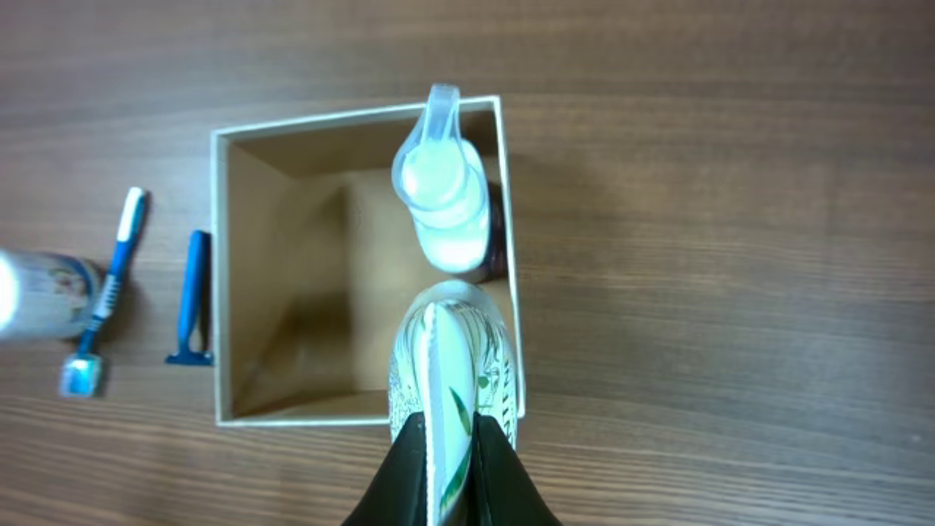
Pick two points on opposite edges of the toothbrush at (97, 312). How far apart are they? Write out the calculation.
Real span ≈ 18.3 cm
Opposite edges: (75, 396), (131, 188)
Apparent span = √((131 − 75)² + (396 − 188)²) = 215 px
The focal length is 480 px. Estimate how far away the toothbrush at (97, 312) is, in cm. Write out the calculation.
Distance from the camera = focal length × real span ÷ apparent span = 480 × 18.3 ÷ 215 = 40.9 cm
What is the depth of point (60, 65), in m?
0.444
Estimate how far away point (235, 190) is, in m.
0.313
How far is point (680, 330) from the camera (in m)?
0.350
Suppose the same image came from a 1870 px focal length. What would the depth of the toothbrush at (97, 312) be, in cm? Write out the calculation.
Distance from the camera = focal length × real span ÷ apparent span = 1870 × 18.3 ÷ 215 = 159.2 cm
